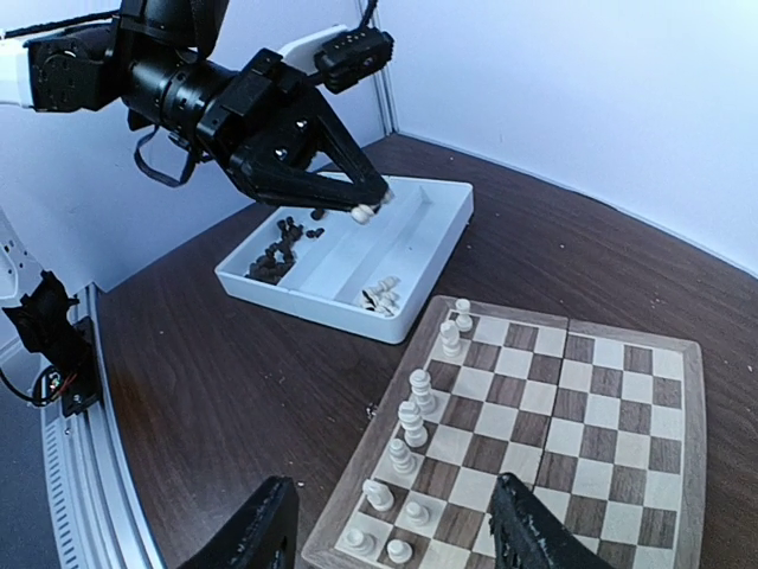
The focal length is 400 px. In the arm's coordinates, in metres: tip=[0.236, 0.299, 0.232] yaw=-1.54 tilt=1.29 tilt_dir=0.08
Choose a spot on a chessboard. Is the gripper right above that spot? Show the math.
Chessboard: pixel (588, 409)
Going straight down, the gripper lands: below the picture
Offset right in the picture ≈ 0.134 m
Offset up in the picture ≈ 0.120 m
Picture right, in the arm's axes = (cos(yaw), sin(yaw)) = (cos(-1.54), sin(-1.54)) = (0.031, -1.000)
Picture up, in the arm's axes = (-sin(yaw), cos(yaw)) = (1.000, 0.031)
Move = offset right · picture right + offset up · picture up = 0.134 · (0.031, -1.000) + 0.120 · (1.000, 0.031) = (0.124, -0.130) m
New position = tip + move = (0.236, 0.299) + (0.124, -0.130) = (0.360, 0.169) m
Distance to move = √(0.124² + (-0.130)²) = 0.180 m
Lined up (within 0.02 m)? 0.180 ≥ 0.02, so no
